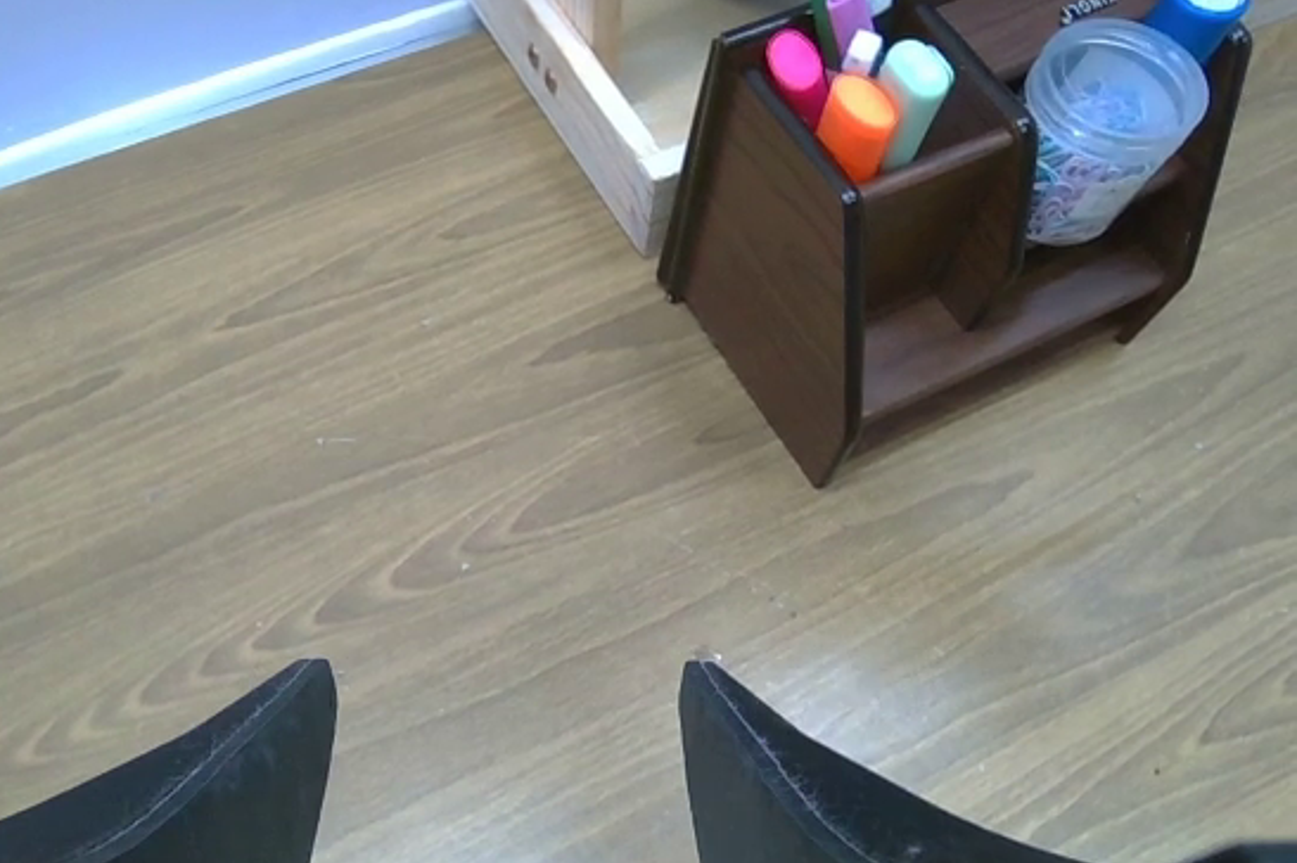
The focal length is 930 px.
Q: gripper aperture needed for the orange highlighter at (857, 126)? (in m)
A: about 0.025 m
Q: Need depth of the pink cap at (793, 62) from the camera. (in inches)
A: about 12.7 in
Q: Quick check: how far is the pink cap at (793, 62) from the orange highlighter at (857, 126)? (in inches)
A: about 1.5 in
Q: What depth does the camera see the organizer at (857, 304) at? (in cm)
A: about 33.8 cm
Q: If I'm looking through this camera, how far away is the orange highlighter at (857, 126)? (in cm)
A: about 30.7 cm
